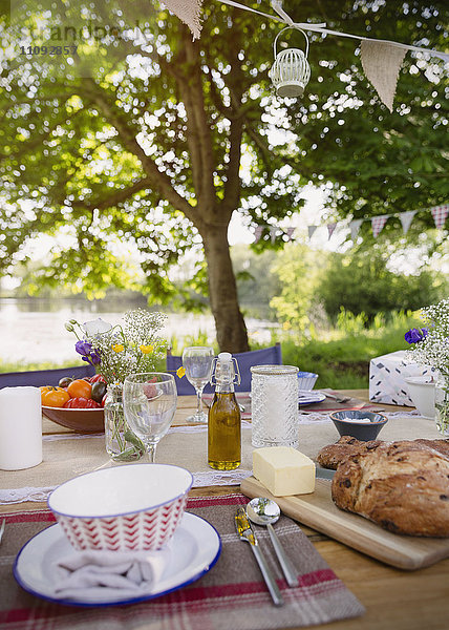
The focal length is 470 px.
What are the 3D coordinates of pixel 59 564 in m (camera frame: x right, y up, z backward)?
(-0.18, -0.27, -0.52)

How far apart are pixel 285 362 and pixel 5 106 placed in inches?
135

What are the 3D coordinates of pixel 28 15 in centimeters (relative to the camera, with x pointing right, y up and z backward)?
(-163, 249, -394)

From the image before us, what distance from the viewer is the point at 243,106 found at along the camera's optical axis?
349 cm

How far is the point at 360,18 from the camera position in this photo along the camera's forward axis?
3.50m

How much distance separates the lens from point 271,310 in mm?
10812

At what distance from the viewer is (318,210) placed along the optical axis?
4102 millimetres

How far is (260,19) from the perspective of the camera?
3543mm

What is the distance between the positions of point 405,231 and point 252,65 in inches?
75.0

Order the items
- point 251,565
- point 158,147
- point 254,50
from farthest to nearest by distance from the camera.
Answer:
1. point 158,147
2. point 254,50
3. point 251,565

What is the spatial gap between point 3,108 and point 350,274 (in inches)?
268

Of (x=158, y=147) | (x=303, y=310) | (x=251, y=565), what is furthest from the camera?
(x=303, y=310)

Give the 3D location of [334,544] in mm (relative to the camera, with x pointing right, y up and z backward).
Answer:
(147, -308, -635)

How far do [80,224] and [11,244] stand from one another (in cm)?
67

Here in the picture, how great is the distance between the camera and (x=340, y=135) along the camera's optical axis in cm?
358

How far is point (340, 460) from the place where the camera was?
33.8 inches

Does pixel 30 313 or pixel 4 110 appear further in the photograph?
pixel 30 313

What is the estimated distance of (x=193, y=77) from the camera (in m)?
3.64

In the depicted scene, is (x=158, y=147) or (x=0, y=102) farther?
(x=158, y=147)

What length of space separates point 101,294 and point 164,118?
1.78 meters

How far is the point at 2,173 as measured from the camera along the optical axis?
3.97m

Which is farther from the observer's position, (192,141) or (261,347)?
(261,347)

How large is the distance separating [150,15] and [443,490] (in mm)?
4071
